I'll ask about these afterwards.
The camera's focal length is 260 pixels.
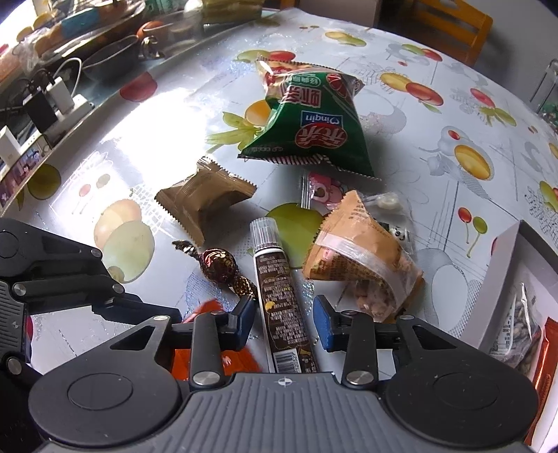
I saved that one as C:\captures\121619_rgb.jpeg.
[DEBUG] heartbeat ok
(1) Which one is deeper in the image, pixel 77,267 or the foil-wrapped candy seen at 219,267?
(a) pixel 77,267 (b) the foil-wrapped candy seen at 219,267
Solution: (b)
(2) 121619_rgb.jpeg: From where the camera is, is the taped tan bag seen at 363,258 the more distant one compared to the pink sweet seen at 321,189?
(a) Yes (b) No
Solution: (b)
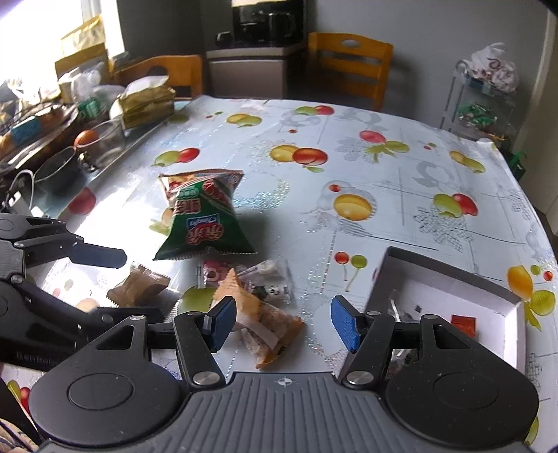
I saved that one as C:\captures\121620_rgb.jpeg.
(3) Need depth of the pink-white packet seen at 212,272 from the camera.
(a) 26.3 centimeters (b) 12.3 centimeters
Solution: (a)
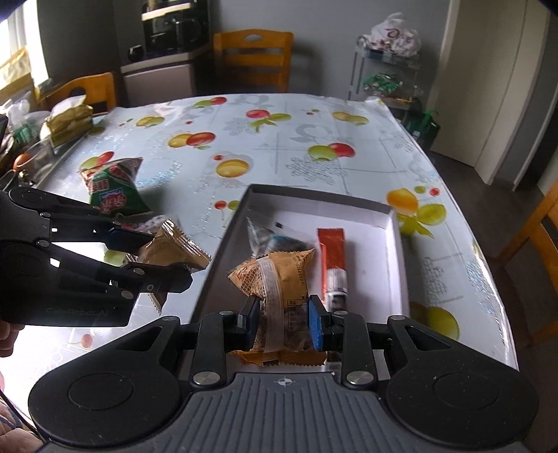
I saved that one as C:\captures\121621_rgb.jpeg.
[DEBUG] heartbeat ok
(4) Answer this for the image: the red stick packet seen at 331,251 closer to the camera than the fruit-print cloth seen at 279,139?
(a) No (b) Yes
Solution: (b)
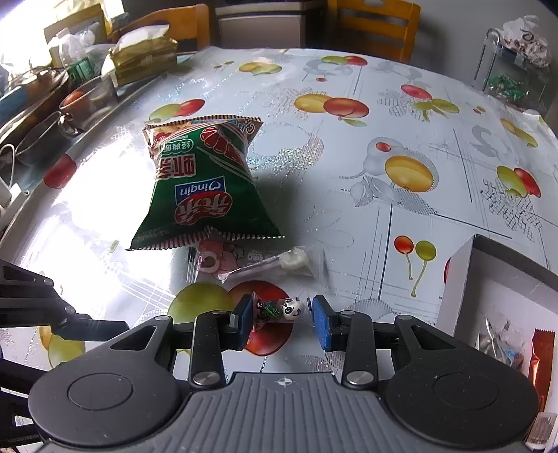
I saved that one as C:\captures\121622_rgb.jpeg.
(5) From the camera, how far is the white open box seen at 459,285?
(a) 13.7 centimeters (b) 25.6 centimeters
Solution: (a)
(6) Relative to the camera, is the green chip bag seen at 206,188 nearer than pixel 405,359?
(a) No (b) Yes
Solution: (a)
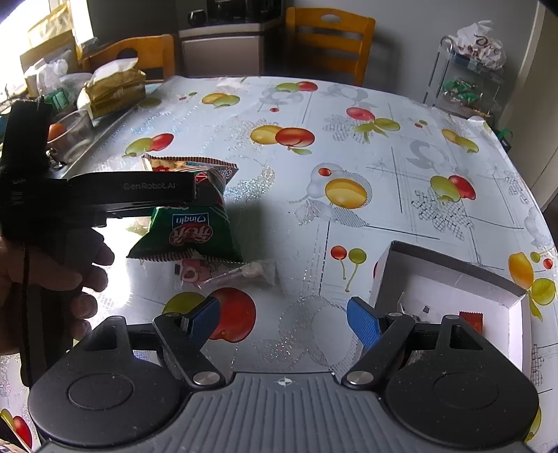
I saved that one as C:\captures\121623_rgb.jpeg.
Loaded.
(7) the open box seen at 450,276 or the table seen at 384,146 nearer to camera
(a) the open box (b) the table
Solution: (a)
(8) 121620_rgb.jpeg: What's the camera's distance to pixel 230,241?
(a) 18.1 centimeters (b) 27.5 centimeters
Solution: (b)
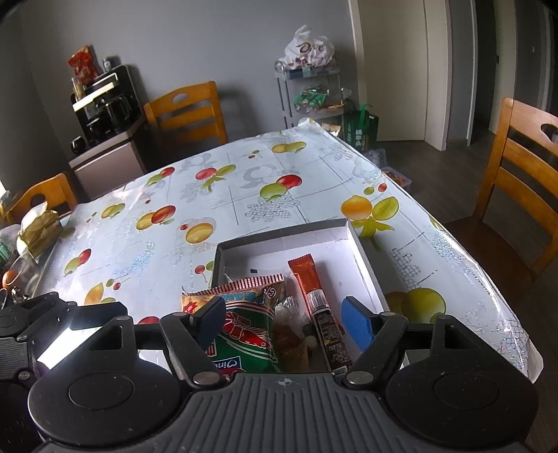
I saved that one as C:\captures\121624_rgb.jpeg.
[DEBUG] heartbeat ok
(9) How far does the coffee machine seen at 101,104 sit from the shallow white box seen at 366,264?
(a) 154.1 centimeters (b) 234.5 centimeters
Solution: (a)
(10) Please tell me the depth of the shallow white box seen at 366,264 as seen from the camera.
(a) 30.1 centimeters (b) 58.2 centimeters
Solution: (a)
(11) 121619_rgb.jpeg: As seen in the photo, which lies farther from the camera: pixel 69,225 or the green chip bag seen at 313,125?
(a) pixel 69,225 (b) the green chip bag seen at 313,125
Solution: (a)
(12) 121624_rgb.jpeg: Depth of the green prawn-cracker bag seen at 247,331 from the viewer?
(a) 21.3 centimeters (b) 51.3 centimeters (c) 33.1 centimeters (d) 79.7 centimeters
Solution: (a)
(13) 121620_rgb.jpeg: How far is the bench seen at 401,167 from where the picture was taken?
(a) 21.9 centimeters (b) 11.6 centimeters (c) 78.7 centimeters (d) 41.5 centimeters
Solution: (d)
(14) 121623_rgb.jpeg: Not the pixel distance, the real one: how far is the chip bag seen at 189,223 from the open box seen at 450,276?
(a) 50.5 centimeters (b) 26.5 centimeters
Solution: (b)
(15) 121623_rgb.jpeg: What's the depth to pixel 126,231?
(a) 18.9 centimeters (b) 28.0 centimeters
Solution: (b)
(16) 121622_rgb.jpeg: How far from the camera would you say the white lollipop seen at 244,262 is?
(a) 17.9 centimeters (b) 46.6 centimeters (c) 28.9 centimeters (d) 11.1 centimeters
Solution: (a)
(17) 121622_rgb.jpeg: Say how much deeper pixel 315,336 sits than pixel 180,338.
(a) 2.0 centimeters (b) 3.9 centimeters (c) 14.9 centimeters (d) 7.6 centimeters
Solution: (d)
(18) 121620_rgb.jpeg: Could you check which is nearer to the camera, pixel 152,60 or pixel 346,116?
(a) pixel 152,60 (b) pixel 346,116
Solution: (b)
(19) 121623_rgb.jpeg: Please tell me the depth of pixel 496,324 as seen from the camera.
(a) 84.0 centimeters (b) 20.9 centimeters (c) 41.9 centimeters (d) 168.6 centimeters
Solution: (b)
